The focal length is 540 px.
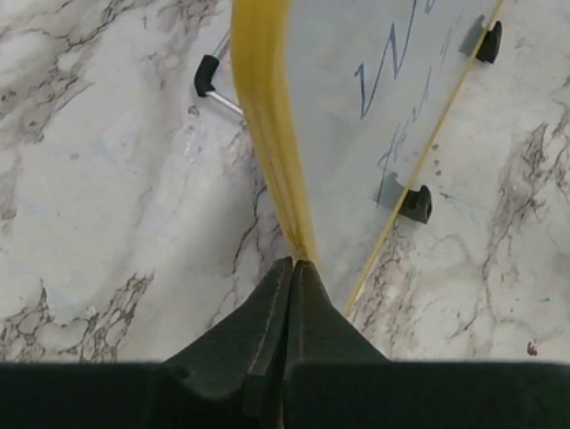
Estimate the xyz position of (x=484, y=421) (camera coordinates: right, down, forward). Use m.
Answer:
(0.011, 0.012, 0.030)

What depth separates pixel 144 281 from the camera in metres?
0.313

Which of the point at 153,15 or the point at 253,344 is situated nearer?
the point at 253,344

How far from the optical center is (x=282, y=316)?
4.06 inches

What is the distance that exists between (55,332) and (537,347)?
1.005 feet

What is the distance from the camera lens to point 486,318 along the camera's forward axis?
1.172ft

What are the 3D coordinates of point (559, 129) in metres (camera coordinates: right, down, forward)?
(0.213, -0.066, 0.402)

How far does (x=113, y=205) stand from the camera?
0.317m

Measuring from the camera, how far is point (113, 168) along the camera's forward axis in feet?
1.052

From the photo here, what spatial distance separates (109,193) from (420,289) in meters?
0.203

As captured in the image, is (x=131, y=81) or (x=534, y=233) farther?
(x=534, y=233)

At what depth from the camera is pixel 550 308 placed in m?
0.370

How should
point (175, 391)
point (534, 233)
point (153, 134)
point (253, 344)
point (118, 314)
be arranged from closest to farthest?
point (175, 391) < point (253, 344) < point (118, 314) < point (153, 134) < point (534, 233)

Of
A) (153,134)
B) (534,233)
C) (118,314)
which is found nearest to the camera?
(118,314)

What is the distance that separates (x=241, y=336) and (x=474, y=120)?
13.37 inches

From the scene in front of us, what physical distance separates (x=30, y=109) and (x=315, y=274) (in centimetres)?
25.1

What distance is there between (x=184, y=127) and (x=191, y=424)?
0.998 feet

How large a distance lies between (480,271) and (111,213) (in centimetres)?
24.1

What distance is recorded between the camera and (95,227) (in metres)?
0.312

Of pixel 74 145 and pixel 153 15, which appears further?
pixel 153 15

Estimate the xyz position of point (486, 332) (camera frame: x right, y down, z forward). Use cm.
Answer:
(13.6, 7.9, 35.6)

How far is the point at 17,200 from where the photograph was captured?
30.6 centimetres

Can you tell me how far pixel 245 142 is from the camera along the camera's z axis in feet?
1.122
